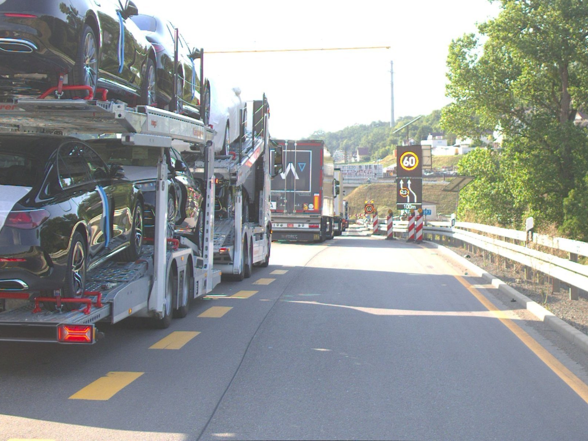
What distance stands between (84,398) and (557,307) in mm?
9580

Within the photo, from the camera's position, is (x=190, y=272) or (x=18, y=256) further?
(x=190, y=272)

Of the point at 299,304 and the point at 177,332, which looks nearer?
the point at 177,332

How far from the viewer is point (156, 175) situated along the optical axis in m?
15.2

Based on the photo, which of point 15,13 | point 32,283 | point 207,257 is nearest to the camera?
point 15,13

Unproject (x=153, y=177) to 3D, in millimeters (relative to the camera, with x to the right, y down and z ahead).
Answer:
(-1671, -504, 14961)

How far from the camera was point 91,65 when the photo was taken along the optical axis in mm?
10865

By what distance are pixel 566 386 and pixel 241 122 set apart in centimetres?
1324

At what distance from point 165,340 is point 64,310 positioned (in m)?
3.13

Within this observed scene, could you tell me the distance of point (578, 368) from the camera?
11.5 metres

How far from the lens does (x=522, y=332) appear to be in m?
14.8

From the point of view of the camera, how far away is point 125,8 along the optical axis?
12585 mm

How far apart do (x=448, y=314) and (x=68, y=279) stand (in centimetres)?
695

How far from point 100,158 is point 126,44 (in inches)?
201

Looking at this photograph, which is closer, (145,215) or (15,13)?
(15,13)

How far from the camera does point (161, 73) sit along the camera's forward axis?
14.1 meters

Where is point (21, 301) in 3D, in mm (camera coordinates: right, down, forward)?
(-2451, 722, 11374)

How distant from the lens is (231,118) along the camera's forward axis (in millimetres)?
21760

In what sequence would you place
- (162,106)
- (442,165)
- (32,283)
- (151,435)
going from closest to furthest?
(151,435) → (32,283) → (162,106) → (442,165)

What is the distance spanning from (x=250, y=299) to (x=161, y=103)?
5531 millimetres

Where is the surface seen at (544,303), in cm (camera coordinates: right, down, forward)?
(355, 117, 1786)

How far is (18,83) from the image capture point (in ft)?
37.3

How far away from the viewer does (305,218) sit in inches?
1947
